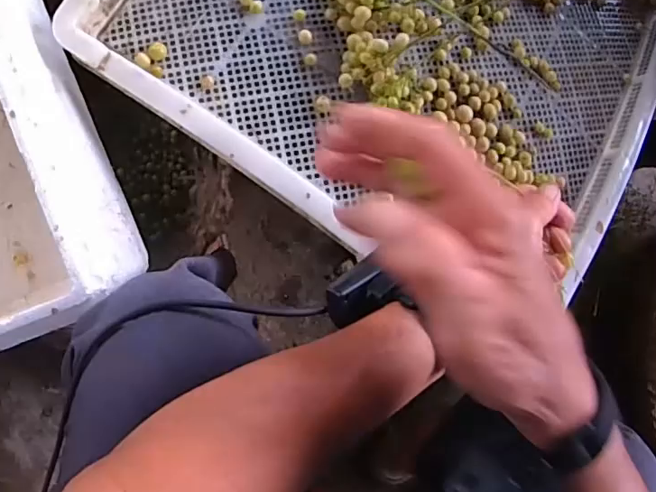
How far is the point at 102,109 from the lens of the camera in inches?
29.47

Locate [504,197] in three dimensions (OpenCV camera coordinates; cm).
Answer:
(7.5, -1.9, 22.4)

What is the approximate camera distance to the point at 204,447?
268 millimetres

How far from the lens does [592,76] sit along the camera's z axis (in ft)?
2.06

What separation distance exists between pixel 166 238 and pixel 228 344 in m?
0.46

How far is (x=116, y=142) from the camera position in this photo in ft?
2.44

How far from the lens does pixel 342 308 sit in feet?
1.16

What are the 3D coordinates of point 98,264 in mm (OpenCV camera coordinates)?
(-182, 15, 416)

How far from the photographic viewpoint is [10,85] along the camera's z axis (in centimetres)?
37.7

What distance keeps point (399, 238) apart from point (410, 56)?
411mm

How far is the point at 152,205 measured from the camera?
0.75 meters

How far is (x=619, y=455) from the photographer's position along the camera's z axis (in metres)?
0.25

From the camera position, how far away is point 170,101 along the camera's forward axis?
0.48 meters

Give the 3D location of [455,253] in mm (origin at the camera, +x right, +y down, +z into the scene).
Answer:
(50, 3, 210)
